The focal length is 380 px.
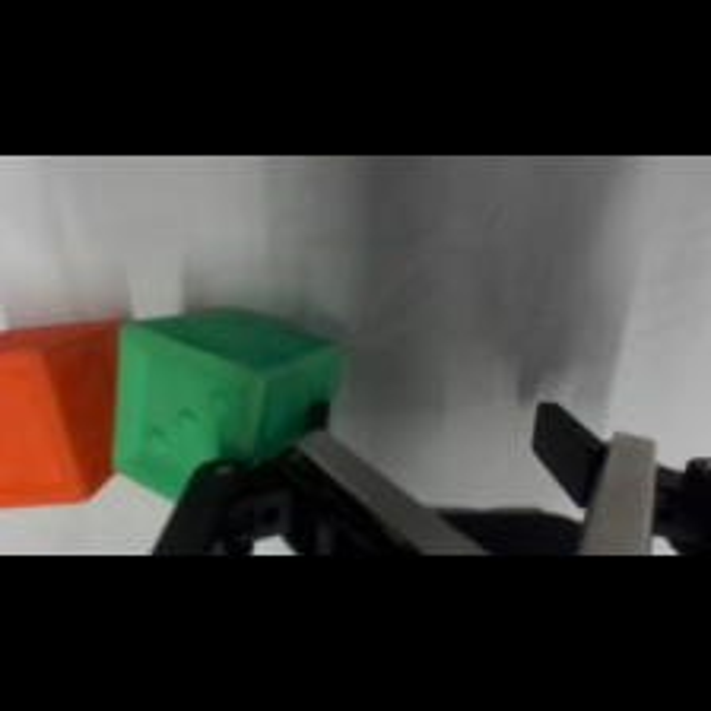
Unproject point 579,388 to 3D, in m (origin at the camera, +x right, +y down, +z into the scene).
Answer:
(0.097, 0.012, 0.167)

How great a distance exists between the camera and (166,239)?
15.0 centimetres

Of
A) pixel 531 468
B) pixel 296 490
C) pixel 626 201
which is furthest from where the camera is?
pixel 531 468

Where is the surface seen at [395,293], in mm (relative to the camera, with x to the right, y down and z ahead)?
(16, -27, 156)

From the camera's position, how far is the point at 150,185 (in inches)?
5.70

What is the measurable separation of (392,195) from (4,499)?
6.71 inches

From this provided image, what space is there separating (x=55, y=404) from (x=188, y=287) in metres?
0.062

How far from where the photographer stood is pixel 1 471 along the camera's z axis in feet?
0.405

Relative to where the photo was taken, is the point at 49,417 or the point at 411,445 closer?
the point at 49,417

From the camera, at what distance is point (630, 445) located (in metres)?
0.108

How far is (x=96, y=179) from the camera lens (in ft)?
0.473

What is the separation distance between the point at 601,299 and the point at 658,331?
0.029 m

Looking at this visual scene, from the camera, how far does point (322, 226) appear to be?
0.149 meters

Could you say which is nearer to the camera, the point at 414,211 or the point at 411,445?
the point at 414,211

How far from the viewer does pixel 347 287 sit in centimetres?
15.5

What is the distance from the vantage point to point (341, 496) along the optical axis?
0.090 metres

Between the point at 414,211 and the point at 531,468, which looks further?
the point at 531,468

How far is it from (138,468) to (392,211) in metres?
0.128

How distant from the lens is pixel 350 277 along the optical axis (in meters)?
0.154

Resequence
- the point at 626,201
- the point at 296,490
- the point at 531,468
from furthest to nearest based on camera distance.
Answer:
the point at 531,468 → the point at 626,201 → the point at 296,490

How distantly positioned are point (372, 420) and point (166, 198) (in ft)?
0.399

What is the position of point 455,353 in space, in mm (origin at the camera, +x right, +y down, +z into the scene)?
(42, -3, 163)

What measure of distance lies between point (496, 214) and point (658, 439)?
128mm
